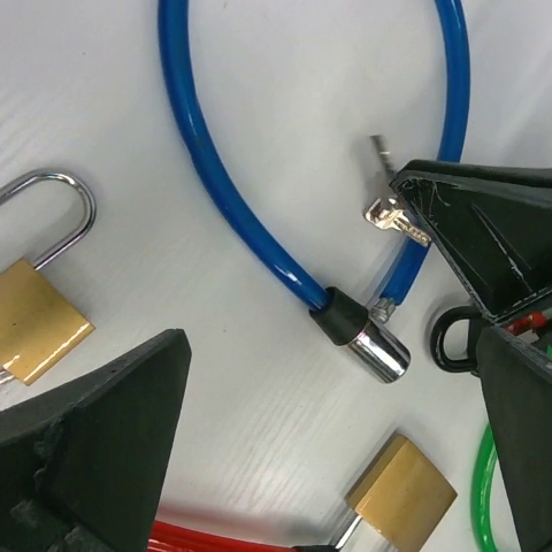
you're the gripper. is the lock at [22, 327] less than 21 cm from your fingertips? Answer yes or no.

Yes

